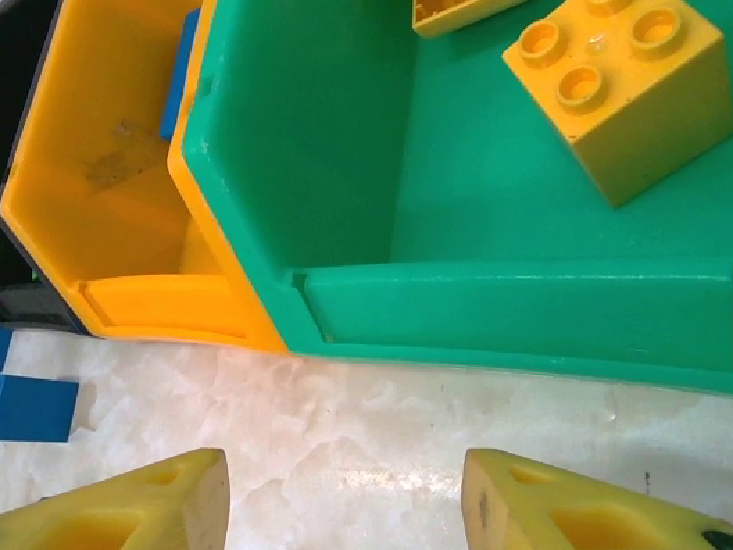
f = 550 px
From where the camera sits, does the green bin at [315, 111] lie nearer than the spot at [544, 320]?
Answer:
no
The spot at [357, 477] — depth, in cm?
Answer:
Maybe 17.2 centimetres.
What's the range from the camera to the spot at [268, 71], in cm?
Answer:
About 13.5 centimetres.
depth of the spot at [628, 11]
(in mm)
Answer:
The spot at [628, 11] sits about 111 millimetres away.
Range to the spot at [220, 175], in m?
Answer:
The spot at [220, 175] sits about 0.124 metres away.
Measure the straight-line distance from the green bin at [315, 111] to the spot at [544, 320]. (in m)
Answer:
~0.083 metres
